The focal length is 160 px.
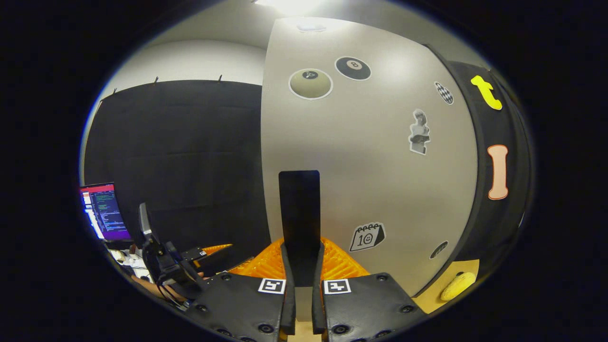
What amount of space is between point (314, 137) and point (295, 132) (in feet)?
0.056

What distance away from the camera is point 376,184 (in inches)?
5.03

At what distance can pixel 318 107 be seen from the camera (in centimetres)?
12.6

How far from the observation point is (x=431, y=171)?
4.87 inches

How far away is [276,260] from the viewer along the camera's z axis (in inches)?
3.62

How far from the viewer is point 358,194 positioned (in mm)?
129

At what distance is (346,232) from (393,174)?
0.078 metres

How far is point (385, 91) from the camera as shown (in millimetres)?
122

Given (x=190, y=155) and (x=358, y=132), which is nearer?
(x=358, y=132)

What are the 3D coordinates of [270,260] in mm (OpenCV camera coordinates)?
(-25, 70, 92)

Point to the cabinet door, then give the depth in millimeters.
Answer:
[361,166], 127 millimeters

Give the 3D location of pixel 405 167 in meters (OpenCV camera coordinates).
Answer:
(0.100, -0.008, 0.126)

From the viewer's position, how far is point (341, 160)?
0.419 feet

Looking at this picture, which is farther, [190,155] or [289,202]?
[190,155]

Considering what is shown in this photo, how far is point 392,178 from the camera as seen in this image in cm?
12.7

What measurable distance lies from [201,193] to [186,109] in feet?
1.180

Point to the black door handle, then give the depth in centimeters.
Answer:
(299, 213), 10.2 centimeters

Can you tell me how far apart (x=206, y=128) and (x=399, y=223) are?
1.968 ft
